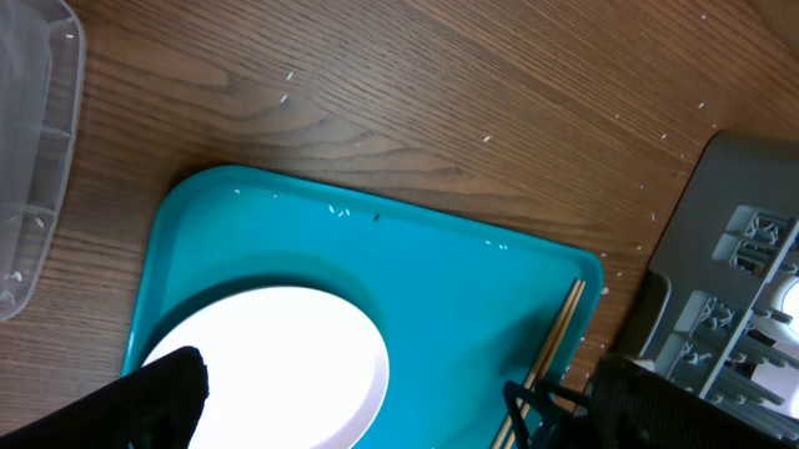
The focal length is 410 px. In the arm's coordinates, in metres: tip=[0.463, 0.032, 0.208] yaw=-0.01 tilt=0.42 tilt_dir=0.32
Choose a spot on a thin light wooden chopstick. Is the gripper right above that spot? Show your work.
Thin light wooden chopstick: at (576, 292)
Spot straight below the gripper: (282, 187)
Offset right in the picture ≈ 0.286 m
Offset up in the picture ≈ -0.137 m
Picture right, in the arm's axes = (cos(yaw), sin(yaw)) = (cos(-0.01), sin(-0.01)) = (1.000, -0.010)
Picture up, in the arm's axes = (-sin(yaw), cos(yaw)) = (0.010, 1.000)
Move = offset right × picture right + offset up × picture up = 0.286 × (1.000, -0.010) + (-0.137) × (0.010, 1.000) = (0.285, -0.140) m
Goal = tip + move = (0.463, 0.032) + (0.285, -0.140) = (0.748, -0.108) m
Distance to move = √(0.285² + (-0.140)²) = 0.318 m
Lined up (within 0.02 m)? 0.318 ≥ 0.02, so no
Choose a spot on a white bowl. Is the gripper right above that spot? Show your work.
White bowl: at (290, 343)
Spot straight below the gripper: (282, 187)
Offset right in the picture ≈ -0.005 m
Offset up in the picture ≈ -0.120 m
Picture right, in the arm's axes = (cos(yaw), sin(yaw)) = (cos(-0.01), sin(-0.01)) = (1.000, -0.010)
Picture up, in the arm's axes = (-sin(yaw), cos(yaw)) = (0.010, 1.000)
Move = offset right × picture right + offset up × picture up = -0.005 × (1.000, -0.010) + (-0.120) × (0.010, 1.000) = (-0.006, -0.120) m
Goal = tip + move = (0.463, 0.032) + (-0.006, -0.120) = (0.457, -0.088) m
Distance to move = √((-0.006)² + (-0.120)²) = 0.120 m
Lined up (within 0.02 m)? 0.120 ≥ 0.02, so no
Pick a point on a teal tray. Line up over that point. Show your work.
Teal tray: at (458, 282)
Spot straight below the gripper: (282, 187)
Offset right in the picture ≈ 0.145 m
Offset up in the picture ≈ -0.101 m
Picture right, in the arm's axes = (cos(yaw), sin(yaw)) = (cos(-0.01), sin(-0.01)) = (1.000, -0.010)
Picture up, in the arm's axes = (-sin(yaw), cos(yaw)) = (0.010, 1.000)
Move = offset right × picture right + offset up × picture up = 0.145 × (1.000, -0.010) + (-0.101) × (0.010, 1.000) = (0.144, -0.102) m
Goal = tip + move = (0.463, 0.032) + (0.144, -0.102) = (0.607, -0.070) m
Distance to move = √(0.144² + (-0.102)²) = 0.176 m
Lined up to begin with (within 0.02 m)? 0.176 ≥ 0.02, so no
